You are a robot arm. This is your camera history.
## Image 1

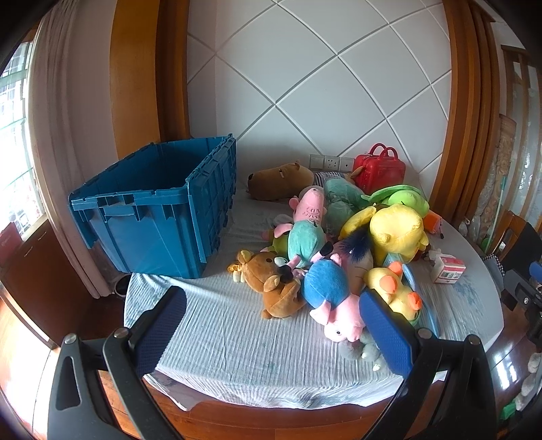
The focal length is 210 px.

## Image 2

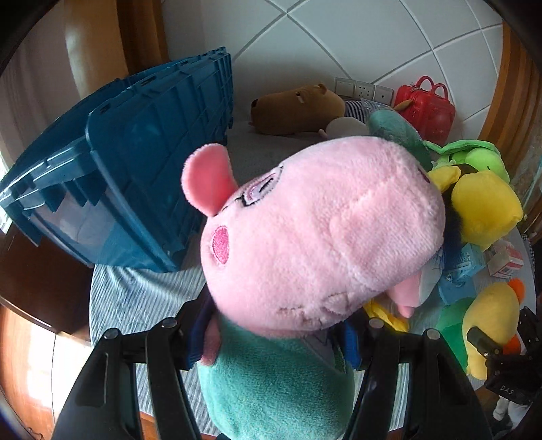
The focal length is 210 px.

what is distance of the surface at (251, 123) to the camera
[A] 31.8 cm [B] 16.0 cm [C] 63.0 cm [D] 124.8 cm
[C] 63.0 cm
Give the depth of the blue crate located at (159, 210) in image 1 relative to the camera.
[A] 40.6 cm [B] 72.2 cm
[A] 40.6 cm
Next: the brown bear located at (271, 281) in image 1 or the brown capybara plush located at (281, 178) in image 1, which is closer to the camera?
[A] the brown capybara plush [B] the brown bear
[B] the brown bear
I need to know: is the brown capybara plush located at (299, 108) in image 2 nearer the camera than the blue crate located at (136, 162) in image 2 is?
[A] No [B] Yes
[A] No
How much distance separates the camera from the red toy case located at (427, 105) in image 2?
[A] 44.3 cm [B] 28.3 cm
[A] 44.3 cm
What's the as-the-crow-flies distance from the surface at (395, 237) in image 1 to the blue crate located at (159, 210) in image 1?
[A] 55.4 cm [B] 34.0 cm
[A] 55.4 cm
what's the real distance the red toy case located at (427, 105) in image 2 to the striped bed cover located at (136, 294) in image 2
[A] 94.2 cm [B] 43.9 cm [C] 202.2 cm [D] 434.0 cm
[A] 94.2 cm
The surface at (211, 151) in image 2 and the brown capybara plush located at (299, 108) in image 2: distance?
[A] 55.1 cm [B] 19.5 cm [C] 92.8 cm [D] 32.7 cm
[A] 55.1 cm
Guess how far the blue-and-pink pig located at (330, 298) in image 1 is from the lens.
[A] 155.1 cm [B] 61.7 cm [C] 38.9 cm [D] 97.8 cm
[C] 38.9 cm
